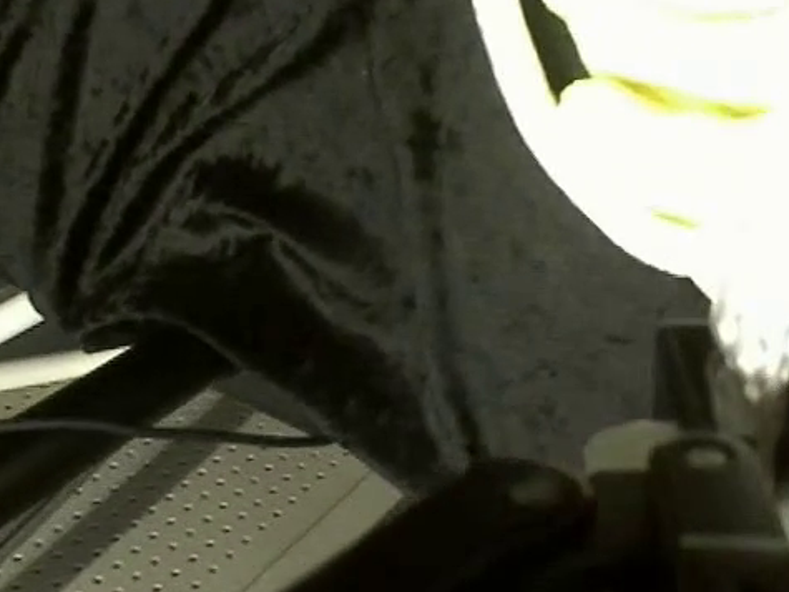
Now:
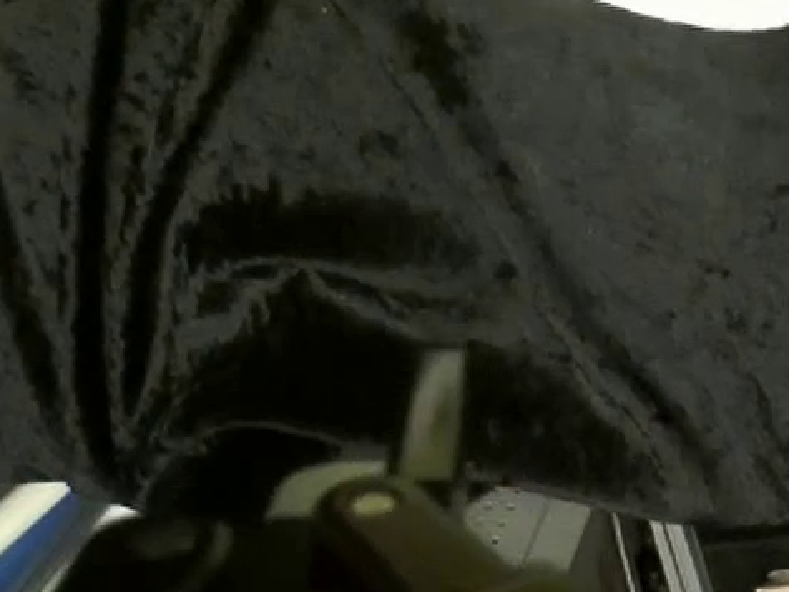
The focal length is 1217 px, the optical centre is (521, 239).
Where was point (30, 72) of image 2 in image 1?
[142, 4]
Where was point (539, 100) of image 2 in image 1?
[480, 203]
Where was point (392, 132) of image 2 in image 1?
[374, 173]
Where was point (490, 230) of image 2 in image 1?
[411, 272]
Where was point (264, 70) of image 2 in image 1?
[306, 90]
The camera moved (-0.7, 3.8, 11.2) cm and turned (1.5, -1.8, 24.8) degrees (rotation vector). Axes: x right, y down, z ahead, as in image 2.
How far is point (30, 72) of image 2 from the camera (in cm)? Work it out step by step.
Match in image 1: (142, 4)
Lens distortion: small
Corrected for the turn = (142, 4) rotated by (-1.5, 1.8, -24.8) degrees = (128, 208)
Parallax in y = 208 - 72 = 136 px
Pixels from centre = 208 - 239 = -31 px
Depth = (focal length * move down - pixels from centre * move ahead) / parallax = (1217 * 3.8 - (-31) * 11.2) / 136 = (4624.6 - (-347.2)) / 136 = 4971.8 / 136 = 36.6 cm
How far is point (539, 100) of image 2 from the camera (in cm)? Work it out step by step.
Match in image 1: (480, 203)
Lens distortion: small
Corrected for the turn = (480, 203) rotated by (-1.5, 1.8, -24.8) degrees = (513, 246)
Parallax in y = 246 - 100 = 146 px
Pixels from centre = 246 - 239 = 7 px
Depth = (focal length * move down - pixels from centre * move ahead) / parallax = (1217 * 3.8 - 7 * 11.2) / 146 = (4624.6 - 78.4) / 146 = 4546.2 / 146 = 31.1 cm
